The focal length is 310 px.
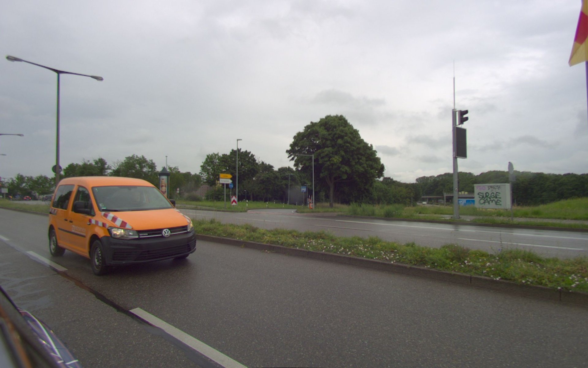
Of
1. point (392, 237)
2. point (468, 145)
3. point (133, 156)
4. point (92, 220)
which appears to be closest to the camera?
point (92, 220)

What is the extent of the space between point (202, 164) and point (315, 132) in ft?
142

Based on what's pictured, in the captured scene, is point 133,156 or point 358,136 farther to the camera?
point 133,156

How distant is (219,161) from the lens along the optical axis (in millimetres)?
73307

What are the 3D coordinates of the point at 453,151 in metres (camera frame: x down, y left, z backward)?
(-1.69, -9.16, -17.07)

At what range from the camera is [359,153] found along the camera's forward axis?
1489 inches

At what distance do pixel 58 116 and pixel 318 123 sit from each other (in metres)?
28.5

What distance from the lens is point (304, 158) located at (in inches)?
1540

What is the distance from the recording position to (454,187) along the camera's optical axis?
684 inches

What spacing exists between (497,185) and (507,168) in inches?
272

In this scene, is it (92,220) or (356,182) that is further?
(356,182)

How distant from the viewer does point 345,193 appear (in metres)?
68.4

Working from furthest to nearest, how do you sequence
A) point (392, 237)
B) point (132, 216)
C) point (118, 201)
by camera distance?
point (392, 237), point (118, 201), point (132, 216)

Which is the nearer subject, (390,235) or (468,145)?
(390,235)

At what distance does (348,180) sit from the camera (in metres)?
43.9

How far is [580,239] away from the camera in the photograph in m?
9.65

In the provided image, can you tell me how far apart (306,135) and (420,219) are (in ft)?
74.4

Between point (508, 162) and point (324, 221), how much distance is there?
32.0 feet

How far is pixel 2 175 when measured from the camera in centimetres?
4486

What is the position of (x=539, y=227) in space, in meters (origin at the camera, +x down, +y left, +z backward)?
(1.95, -11.32, -13.82)

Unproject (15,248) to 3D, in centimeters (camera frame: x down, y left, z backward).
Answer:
(166, 709, -791)

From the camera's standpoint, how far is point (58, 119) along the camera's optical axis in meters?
22.0

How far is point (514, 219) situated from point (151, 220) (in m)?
16.4
